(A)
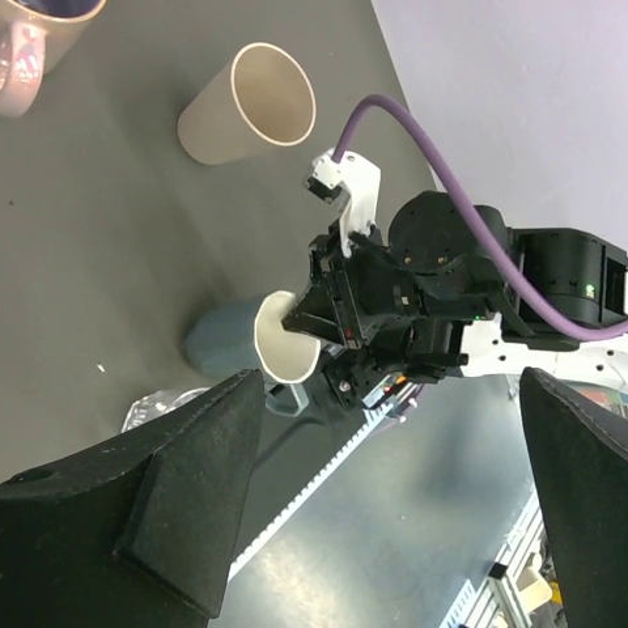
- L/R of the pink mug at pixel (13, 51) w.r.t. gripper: Left
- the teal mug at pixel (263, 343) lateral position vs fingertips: Left 4.7 inches
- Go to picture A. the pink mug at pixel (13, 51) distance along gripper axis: 10.2 inches
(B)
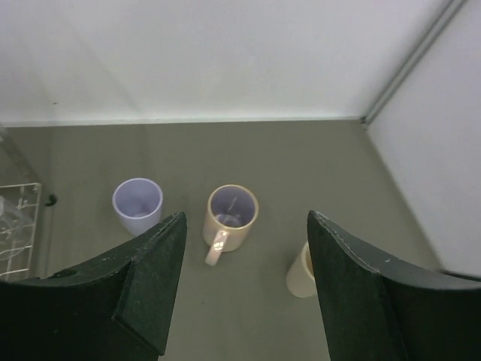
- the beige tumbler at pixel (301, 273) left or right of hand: Right
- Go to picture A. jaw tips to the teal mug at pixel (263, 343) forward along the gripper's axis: 8.1 inches
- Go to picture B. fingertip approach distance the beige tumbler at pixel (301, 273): 4.5 inches
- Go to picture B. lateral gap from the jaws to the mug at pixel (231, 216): Left 1.1 inches
